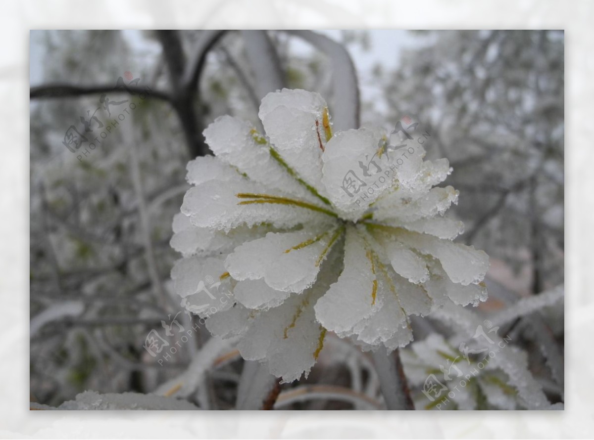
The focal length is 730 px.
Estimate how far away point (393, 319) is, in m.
0.30
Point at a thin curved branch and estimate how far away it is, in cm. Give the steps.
Location: (91, 91)
Opposite edges: (29, 91), (170, 97)
Span in pixels = sqrt((170 - 29)^2 + (97 - 91)^2) = 141 px
True span: about 10.2 cm
Distance from the camera = focal length * true span / span in pixels = 730 * 10.2 / 141 = 52.8 cm
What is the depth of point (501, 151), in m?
0.55
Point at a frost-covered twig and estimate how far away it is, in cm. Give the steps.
Location: (144, 219)
Opposite edges: (128, 127), (164, 308)
Span in pixels = sqrt((164 - 128)^2 + (308 - 127)^2) = 185 px
True span: about 14.4 cm
Distance from the camera = focal length * true span / span in pixels = 730 * 14.4 / 185 = 56.8 cm
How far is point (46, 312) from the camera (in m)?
0.52
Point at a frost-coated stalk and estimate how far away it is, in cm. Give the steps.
Location: (392, 380)
Opposite edges: (381, 347), (402, 409)
Span in pixels = sqrt((402 - 381)^2 + (409 - 347)^2) = 65 px
True span: about 3.2 cm
Distance from the camera = focal length * true span / span in pixels = 730 * 3.2 / 65 = 35.9 cm
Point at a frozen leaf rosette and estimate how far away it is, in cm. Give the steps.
Location: (318, 236)
Opposite edges: (173, 222), (487, 257)
Span in pixels = sqrt((487 - 173)^2 + (257 - 222)^2) = 316 px
True span: about 13.5 cm
Distance from the camera = focal length * true span / span in pixels = 730 * 13.5 / 316 = 31.2 cm
